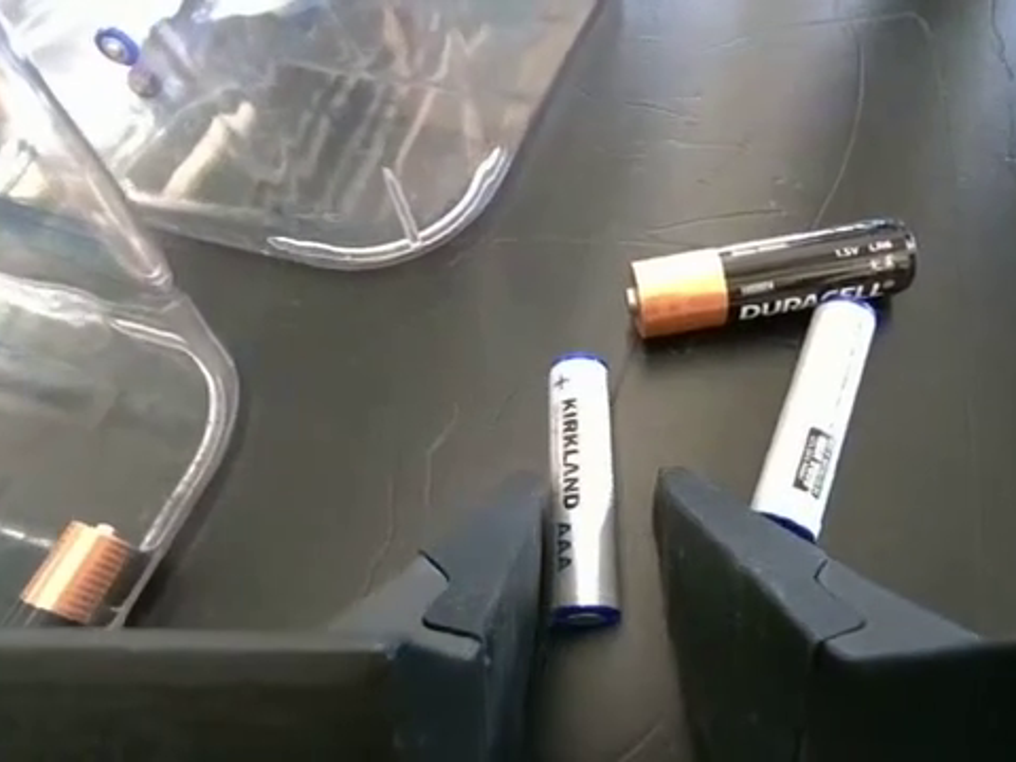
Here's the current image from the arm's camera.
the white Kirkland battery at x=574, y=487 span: 4 centimeters.
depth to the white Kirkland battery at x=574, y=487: 10 centimeters.
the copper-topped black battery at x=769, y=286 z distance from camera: 10 centimeters.
